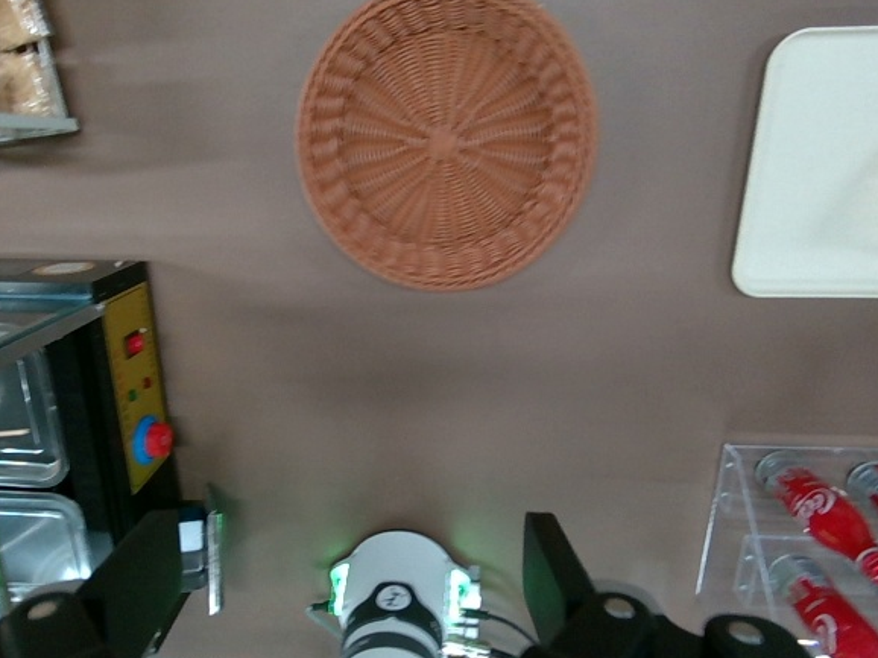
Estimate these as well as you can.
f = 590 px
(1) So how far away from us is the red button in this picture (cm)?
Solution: around 71.3cm
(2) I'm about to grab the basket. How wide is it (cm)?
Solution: around 29.5cm
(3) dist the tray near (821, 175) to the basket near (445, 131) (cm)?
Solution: around 38.9cm
